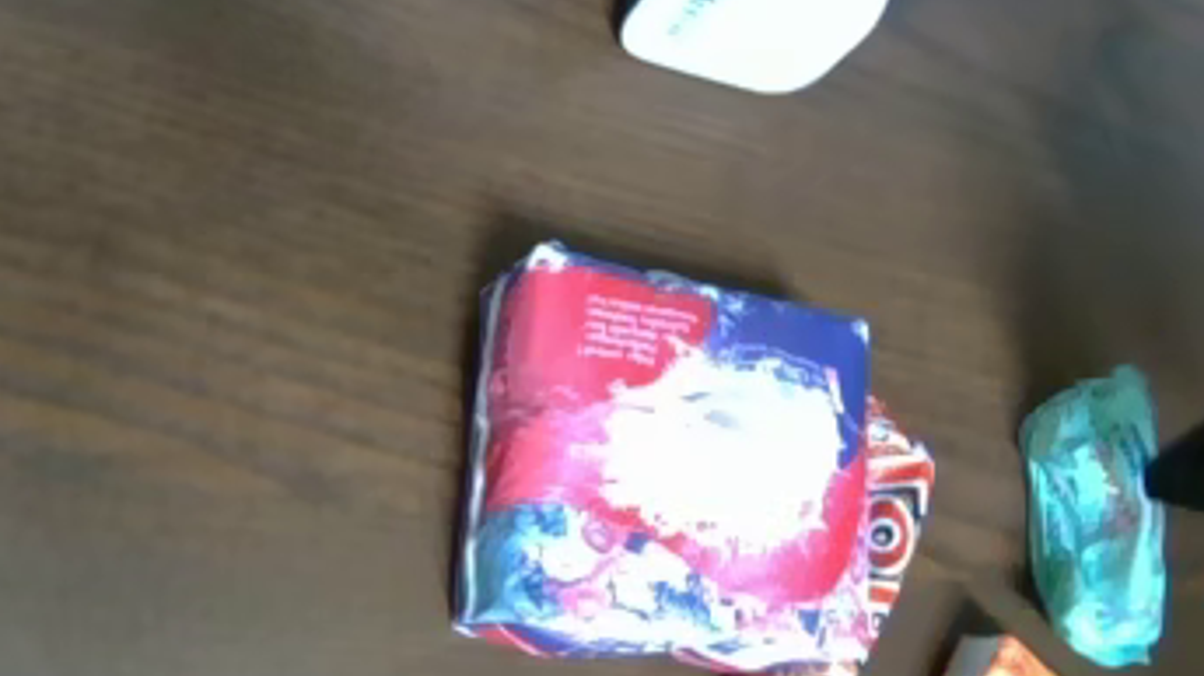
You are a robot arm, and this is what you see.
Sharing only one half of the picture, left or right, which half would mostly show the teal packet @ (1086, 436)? right
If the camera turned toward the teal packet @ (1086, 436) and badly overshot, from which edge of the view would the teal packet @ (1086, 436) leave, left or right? left
